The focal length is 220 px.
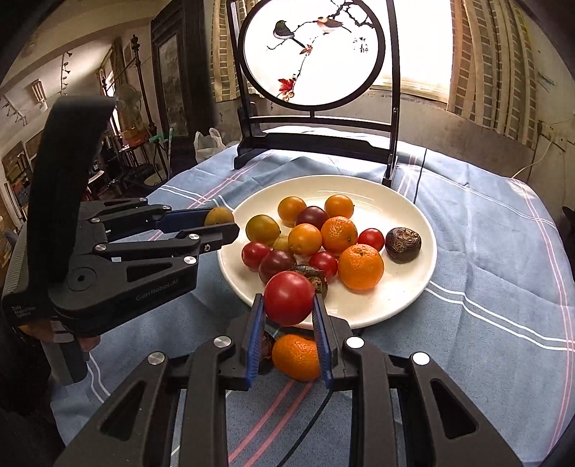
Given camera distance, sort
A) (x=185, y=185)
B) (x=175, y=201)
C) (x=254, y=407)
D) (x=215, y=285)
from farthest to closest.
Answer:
1. (x=185, y=185)
2. (x=175, y=201)
3. (x=215, y=285)
4. (x=254, y=407)

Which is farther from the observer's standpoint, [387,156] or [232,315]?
[387,156]

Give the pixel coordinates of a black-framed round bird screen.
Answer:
(313, 53)

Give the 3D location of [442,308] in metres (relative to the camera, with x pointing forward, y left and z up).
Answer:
(0.185, -0.162, -0.067)

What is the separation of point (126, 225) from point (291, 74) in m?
0.412

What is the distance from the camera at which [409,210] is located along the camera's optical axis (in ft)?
0.864

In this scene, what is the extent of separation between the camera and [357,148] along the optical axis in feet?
1.304

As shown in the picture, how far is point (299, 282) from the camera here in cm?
11.4

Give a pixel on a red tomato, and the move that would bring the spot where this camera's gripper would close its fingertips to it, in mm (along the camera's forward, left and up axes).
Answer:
[289,298], offset (-22, 1, 10)

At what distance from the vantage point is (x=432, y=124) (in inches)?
29.30

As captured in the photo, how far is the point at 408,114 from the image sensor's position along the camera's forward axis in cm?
78.7

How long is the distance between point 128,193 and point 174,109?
1.685 meters

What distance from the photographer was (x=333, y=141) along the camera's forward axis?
0.414 metres

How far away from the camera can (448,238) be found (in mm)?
253

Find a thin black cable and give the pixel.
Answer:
(310,424)

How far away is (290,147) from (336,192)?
20.9 cm

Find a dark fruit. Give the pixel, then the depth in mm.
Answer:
(268,347), 166 mm

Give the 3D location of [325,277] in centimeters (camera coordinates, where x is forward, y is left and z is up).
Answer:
(19.6, -3.3, -3.0)

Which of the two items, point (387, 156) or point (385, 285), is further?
point (387, 156)

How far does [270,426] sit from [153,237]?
32.8 centimetres

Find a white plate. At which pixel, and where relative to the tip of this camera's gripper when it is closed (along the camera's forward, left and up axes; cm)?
[406, 298], offset (3.7, -9.9, -1.0)

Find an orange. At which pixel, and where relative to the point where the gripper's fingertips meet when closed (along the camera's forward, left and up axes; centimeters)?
(297, 357), offset (1.6, -0.5, -4.5)

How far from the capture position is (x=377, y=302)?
0.638 feet
